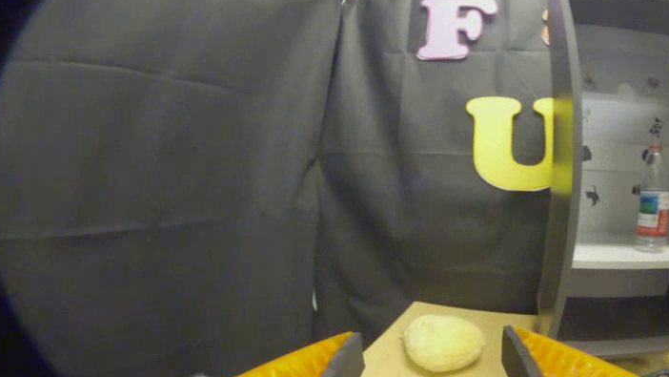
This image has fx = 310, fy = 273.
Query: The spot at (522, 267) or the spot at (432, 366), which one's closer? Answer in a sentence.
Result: That's the spot at (432, 366).
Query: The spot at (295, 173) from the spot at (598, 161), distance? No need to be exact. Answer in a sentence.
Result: That's roughly 0.89 m.
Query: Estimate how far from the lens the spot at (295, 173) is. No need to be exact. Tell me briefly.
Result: Approximately 1.01 m.
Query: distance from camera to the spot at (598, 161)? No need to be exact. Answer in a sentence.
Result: It's 0.51 m away.
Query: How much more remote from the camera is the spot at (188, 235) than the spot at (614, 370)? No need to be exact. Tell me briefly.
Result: Looks like 0.64 m.
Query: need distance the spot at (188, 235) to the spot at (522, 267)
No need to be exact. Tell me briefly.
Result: Looks like 0.92 m.
